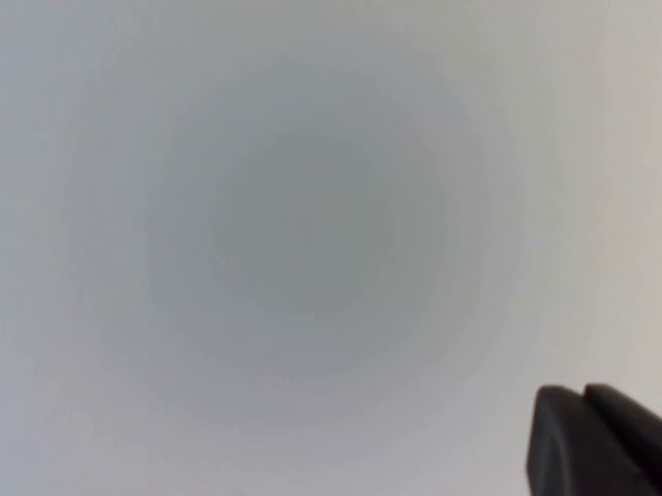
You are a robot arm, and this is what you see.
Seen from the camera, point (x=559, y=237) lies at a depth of 296 millimeters.
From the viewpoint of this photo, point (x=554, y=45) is 283 millimeters away.
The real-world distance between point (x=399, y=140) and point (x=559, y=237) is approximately 88 millimeters.
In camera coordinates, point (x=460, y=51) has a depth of 283 millimeters.
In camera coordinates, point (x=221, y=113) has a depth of 286 millimeters.
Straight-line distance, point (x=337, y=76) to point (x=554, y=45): 98 millimeters.
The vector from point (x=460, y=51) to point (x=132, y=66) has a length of 147 millimeters.
